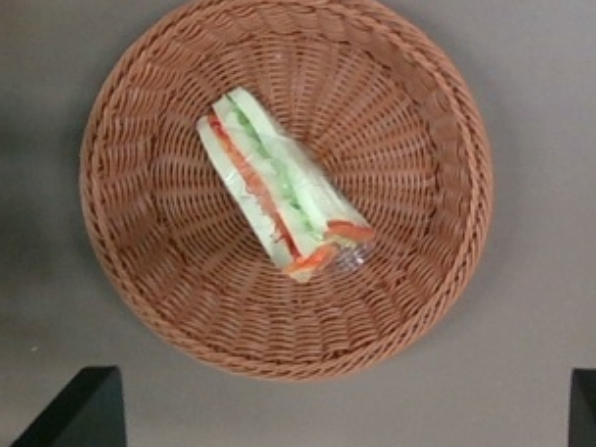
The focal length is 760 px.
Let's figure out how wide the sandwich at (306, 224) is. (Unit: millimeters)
Around 55 mm.

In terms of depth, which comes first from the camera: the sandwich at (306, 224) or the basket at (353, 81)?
The sandwich.

